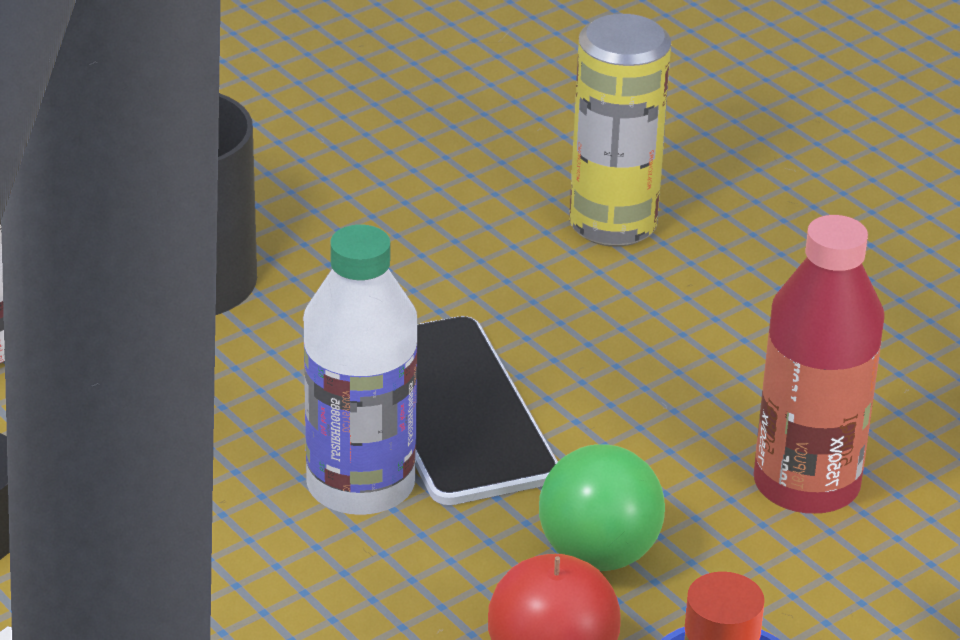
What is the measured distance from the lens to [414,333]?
143.4 cm

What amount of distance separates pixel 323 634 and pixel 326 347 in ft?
0.472

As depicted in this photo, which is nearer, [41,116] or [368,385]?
[41,116]

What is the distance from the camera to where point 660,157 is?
1.654 m

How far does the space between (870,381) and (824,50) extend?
46.3cm

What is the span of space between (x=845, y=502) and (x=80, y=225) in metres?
0.638

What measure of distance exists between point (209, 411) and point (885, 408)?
0.620 meters

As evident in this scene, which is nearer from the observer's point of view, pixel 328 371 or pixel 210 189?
pixel 210 189

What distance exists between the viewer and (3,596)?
1.423 metres

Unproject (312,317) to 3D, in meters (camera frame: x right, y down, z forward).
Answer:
(-0.085, -0.001, 1.426)

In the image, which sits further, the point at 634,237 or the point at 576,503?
the point at 634,237

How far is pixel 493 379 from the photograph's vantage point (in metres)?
1.561

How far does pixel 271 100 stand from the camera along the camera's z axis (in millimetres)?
1797

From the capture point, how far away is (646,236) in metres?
1.678

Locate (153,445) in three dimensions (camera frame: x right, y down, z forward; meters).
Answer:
(-0.117, 0.045, 1.010)

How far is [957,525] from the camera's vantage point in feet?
4.870

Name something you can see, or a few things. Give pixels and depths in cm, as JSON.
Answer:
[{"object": "ball", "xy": [602, 506], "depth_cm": 140.8}, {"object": "phone", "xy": [472, 418], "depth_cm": 153.3}]

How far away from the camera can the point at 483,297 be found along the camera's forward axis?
1635 millimetres
